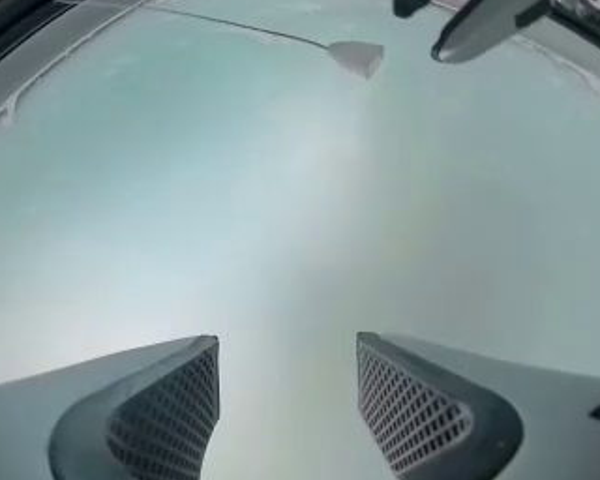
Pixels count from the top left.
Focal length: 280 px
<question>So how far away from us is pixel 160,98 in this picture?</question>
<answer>About 8.9 in from the camera.</answer>
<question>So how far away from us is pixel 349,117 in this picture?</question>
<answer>About 8.3 in from the camera.</answer>
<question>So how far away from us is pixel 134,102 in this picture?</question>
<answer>About 8.9 in from the camera.</answer>
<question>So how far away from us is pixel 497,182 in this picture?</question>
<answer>About 7.4 in from the camera.</answer>
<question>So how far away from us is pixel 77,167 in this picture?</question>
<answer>About 7.8 in from the camera.</answer>
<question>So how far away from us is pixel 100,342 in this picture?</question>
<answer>About 5.8 in from the camera.</answer>
